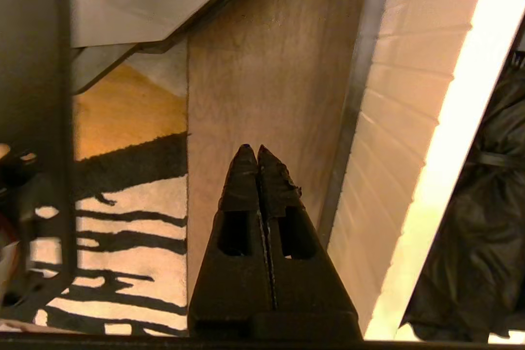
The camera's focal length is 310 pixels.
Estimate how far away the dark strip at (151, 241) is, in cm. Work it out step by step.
Actual size: about 21.1 cm
Edges: (95, 240), (186, 243)
Size in pixels = sqrt((186 - 95)^2 + (243 - 240)^2) = 91 px
Depth = focal length * actual size / size in pixels = 310 * 21.1 / 91 = 71.9 cm
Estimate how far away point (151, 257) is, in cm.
70.5
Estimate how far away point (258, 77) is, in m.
0.54
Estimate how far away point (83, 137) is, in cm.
61.8
